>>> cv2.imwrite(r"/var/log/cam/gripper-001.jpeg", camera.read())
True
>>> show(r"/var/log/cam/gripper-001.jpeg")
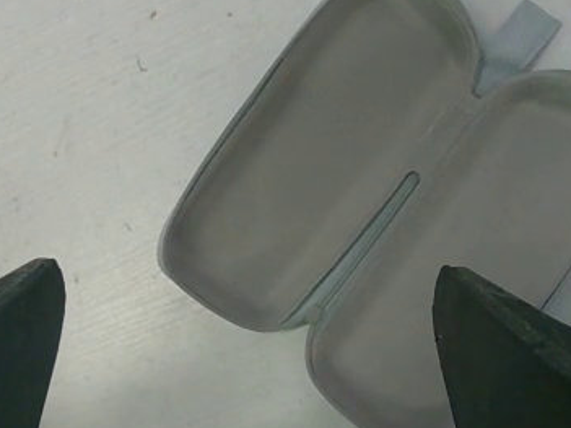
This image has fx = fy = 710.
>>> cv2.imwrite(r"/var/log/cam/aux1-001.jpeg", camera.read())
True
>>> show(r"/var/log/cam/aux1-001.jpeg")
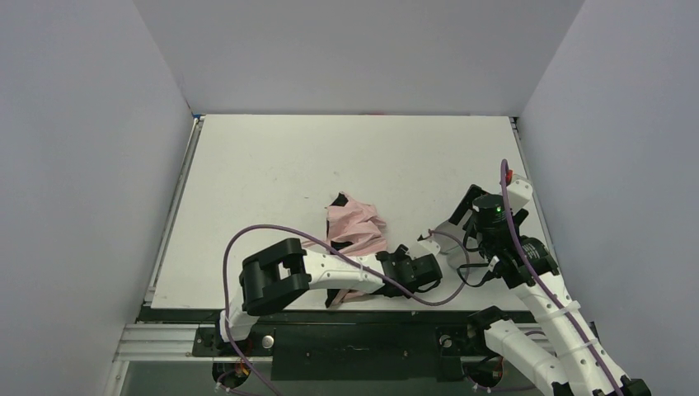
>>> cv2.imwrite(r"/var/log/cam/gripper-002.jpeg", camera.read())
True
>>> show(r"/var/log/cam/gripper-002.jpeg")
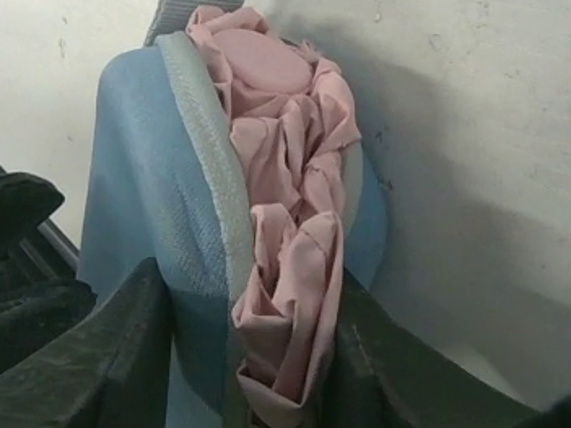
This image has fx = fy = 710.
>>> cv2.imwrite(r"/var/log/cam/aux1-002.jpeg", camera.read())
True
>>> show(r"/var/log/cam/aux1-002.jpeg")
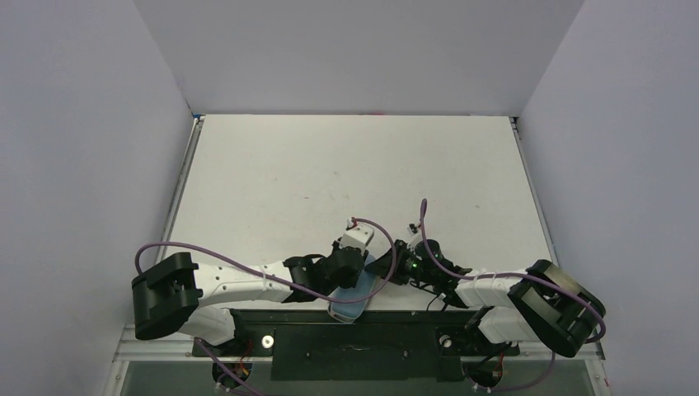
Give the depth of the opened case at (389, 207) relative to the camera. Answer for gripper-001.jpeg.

339 mm.

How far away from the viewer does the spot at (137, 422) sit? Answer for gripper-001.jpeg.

Its depth is about 354 mm.

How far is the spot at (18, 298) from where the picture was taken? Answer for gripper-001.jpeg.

Somewhere near 119 mm.

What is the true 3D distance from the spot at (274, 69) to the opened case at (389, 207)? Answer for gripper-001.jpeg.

approx 87 mm

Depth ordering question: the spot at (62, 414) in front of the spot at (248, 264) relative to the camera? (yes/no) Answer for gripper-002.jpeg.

Yes

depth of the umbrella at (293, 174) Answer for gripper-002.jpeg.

It's roughly 128 mm from the lens.

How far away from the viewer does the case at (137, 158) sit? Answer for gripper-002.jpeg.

About 136 mm.

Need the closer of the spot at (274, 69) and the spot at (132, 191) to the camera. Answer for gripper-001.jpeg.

That's the spot at (274, 69).

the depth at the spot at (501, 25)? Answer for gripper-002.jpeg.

Somewhere near 124 mm.

